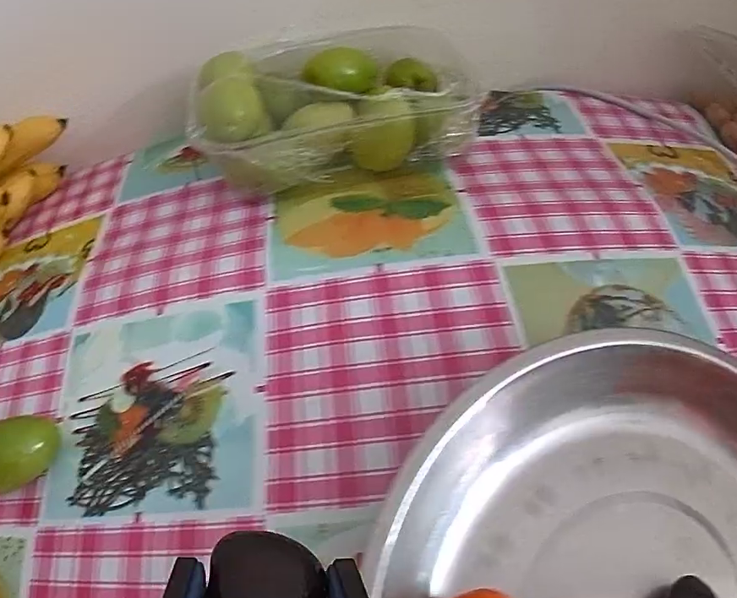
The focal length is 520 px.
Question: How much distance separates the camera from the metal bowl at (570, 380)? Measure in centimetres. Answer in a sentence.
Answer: From the viewpoint of this photo, the metal bowl at (570, 380) is 20.7 centimetres away.

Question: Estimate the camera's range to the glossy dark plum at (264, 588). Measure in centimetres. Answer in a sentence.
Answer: The range from the camera to the glossy dark plum at (264, 588) is 9.5 centimetres.

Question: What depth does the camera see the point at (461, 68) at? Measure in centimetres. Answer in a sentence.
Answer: Relative to the camera, the point at (461, 68) sits at a depth of 33.8 centimetres.

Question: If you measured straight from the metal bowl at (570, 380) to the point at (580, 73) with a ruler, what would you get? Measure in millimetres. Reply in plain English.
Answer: Straight-line distance, the metal bowl at (570, 380) to the point at (580, 73): 324 millimetres.

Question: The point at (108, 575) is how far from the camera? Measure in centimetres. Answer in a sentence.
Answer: In this image, the depth of the point at (108, 575) is roughly 18.5 centimetres.

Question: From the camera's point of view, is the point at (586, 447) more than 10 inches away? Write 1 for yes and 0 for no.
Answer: 0

